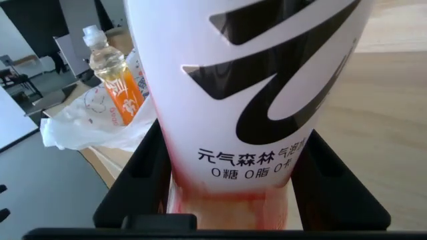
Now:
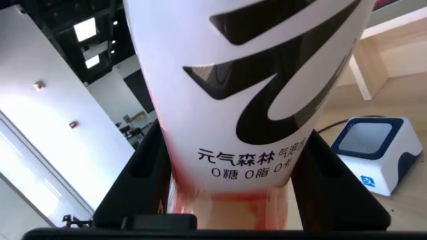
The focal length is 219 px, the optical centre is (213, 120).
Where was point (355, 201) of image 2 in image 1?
on the gripper
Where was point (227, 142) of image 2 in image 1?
moved
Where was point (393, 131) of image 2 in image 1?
hidden
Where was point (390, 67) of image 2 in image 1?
hidden
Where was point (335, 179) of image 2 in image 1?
on the gripper
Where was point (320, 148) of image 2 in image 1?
on the gripper
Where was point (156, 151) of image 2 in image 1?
on the gripper
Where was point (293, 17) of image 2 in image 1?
on the gripper
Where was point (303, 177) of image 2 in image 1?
on the gripper
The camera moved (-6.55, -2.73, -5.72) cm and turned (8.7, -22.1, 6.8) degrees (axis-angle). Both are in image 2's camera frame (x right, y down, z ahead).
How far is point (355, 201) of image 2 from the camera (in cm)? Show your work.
In image 1: it moves with the camera, so can't triangulate
Depth ~ 7.0 cm
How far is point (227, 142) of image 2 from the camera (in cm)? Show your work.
In image 1: it moved, so can't triangulate
Depth ~ 6.7 cm
